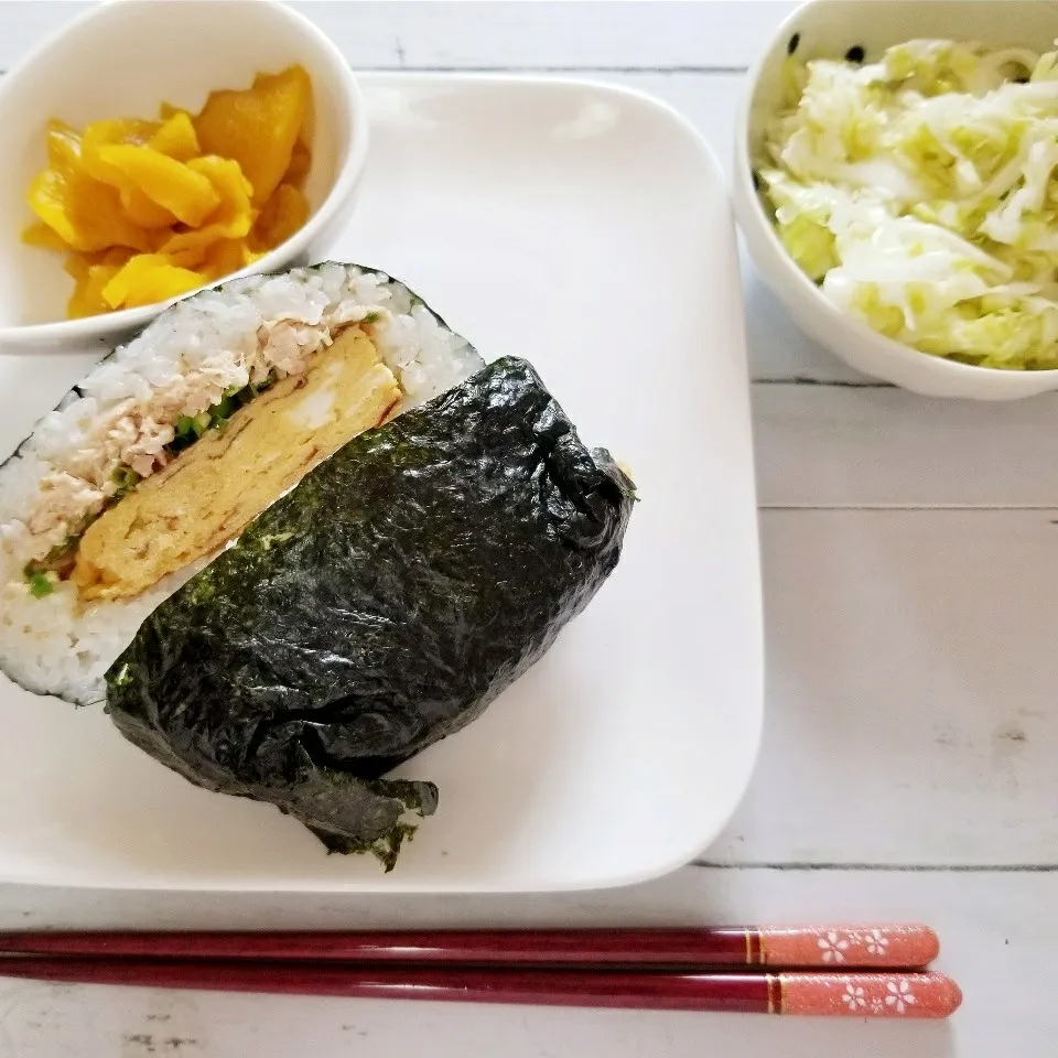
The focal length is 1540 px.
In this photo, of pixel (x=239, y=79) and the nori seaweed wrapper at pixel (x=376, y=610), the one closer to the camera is the nori seaweed wrapper at pixel (x=376, y=610).
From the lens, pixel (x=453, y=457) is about 30 cm away.
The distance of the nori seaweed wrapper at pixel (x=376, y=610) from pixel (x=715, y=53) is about 17 cm.
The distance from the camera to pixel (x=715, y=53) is 37 cm.
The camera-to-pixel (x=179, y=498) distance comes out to 31 cm.
